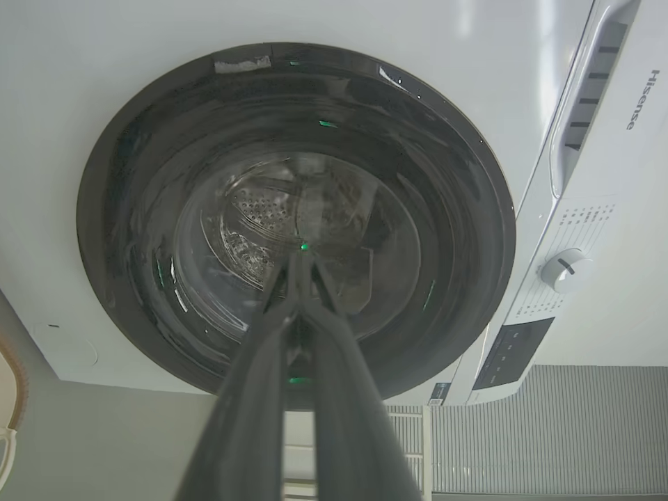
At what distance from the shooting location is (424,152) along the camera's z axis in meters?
0.33

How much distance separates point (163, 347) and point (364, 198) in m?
0.34

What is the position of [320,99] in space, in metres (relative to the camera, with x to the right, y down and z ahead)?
(-0.012, -0.136, 0.301)

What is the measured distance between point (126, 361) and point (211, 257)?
0.877 ft

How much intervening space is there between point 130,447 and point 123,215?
31.87 inches

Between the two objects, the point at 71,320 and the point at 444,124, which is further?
the point at 71,320

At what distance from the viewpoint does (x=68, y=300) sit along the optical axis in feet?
1.56

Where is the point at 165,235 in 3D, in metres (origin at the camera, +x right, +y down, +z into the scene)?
(-0.201, -0.018, 0.392)

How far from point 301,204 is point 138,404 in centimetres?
78.7

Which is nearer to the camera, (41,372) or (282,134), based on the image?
(282,134)

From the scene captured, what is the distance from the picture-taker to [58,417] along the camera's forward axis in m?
0.61

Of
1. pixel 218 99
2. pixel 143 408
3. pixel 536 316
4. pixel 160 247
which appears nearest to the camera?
pixel 218 99

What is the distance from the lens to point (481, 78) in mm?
316

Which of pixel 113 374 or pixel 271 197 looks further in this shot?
pixel 113 374

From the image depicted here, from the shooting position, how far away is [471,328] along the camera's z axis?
0.45 metres

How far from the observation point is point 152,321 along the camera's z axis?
43.7 centimetres

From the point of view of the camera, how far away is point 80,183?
33.8cm

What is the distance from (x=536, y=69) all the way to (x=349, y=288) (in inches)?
12.90

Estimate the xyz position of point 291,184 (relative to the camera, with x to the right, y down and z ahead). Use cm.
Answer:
(-5.3, -8.1, 41.5)

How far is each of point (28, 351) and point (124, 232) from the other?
384mm

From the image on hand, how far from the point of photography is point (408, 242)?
41.3 cm

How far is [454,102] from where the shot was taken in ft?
1.06

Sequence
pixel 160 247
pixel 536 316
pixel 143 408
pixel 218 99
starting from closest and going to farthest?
pixel 218 99
pixel 160 247
pixel 536 316
pixel 143 408
